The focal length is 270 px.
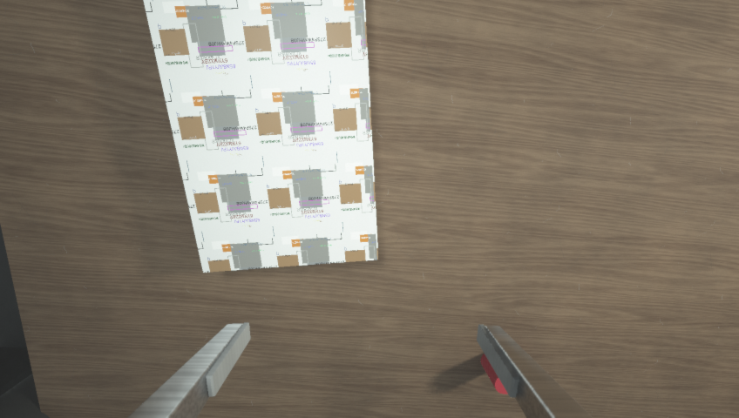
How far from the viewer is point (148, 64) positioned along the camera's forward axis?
0.201m

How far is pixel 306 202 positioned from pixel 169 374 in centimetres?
23.4

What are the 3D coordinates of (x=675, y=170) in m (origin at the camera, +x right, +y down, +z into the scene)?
(0.278, -0.035, 0.241)

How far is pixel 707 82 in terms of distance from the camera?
225 millimetres

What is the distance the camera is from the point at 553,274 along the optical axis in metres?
0.259

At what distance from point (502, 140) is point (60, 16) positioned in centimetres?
34.8

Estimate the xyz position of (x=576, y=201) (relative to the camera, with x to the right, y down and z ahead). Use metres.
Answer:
(0.190, -0.007, 0.243)

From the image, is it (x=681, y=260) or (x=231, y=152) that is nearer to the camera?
(x=231, y=152)

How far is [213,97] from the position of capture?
0.184m

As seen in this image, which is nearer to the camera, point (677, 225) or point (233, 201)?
point (233, 201)

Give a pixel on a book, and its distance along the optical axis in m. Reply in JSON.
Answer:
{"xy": [270, 128], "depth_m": 0.190}

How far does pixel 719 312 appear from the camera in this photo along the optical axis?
0.917ft

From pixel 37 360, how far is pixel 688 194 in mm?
633

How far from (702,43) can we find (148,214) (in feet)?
1.582

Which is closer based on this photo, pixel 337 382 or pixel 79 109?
pixel 79 109

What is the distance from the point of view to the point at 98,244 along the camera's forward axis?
0.756 feet

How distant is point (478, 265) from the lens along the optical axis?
253 mm

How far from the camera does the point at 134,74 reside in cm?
20.2
